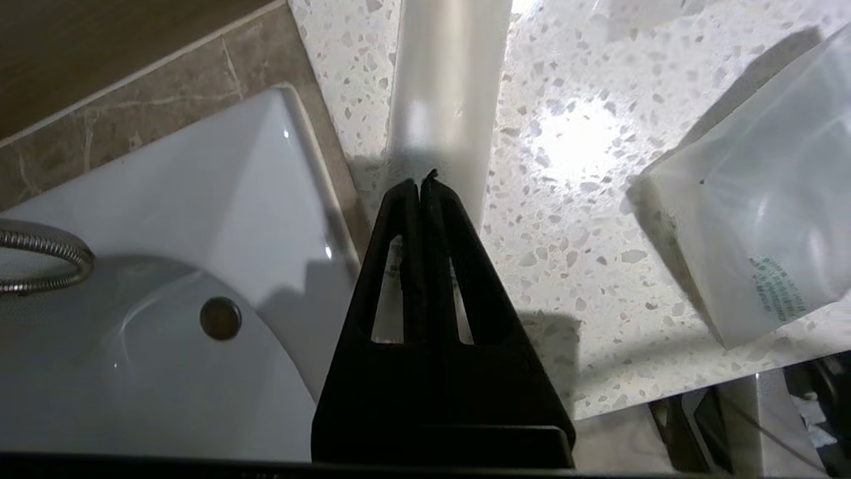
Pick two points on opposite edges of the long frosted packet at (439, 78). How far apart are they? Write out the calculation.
Real span ~ 3.2 cm
Edges: (395, 72), (498, 87)
Apparent span = sqrt((498 - 395)**2 + (87 - 72)**2) = 104 px
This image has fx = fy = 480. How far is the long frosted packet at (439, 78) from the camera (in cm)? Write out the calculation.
Depth = focal length * real span / apparent span = 480 * 3.2 / 104 = 14.8 cm
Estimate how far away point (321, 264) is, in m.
0.442
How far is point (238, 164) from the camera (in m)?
0.453
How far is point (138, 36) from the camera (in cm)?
42.4
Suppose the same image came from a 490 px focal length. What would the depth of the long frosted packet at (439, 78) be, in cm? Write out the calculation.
Depth = focal length * real span / apparent span = 490 * 3.2 / 104 = 15.1 cm
